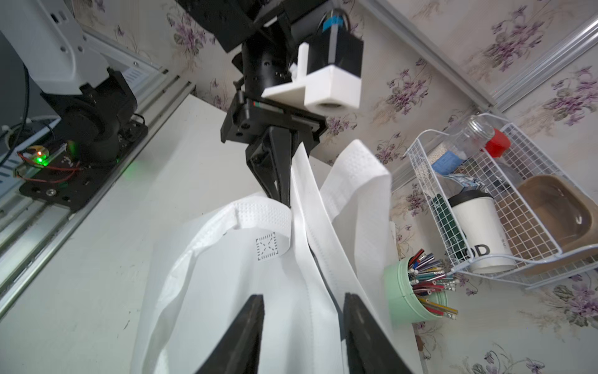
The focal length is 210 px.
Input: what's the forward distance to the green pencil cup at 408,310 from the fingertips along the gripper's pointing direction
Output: Approximately 0.182 m.
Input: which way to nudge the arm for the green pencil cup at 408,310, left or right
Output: Right.
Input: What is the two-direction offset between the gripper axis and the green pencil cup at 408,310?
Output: Right by 0.190 m; down by 0.267 m.
